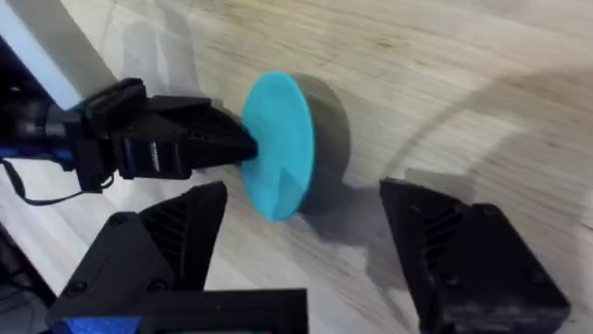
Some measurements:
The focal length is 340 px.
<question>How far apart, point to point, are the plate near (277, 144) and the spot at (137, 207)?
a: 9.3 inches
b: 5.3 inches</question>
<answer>a</answer>
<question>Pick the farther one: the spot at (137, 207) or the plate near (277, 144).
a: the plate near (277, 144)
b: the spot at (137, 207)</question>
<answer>b</answer>
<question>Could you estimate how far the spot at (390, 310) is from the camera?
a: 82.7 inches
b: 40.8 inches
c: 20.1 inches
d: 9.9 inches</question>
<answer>d</answer>
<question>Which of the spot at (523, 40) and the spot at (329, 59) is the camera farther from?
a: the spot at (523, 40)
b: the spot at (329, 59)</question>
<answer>b</answer>
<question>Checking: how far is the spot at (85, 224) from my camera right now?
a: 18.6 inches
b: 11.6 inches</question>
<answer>a</answer>
